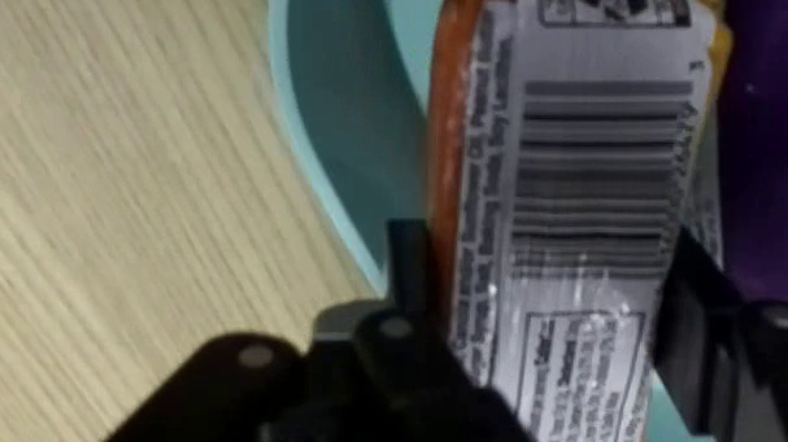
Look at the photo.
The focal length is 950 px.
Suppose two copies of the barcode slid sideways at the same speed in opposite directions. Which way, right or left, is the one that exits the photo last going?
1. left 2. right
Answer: 1
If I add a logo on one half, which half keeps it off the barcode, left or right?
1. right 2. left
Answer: 2
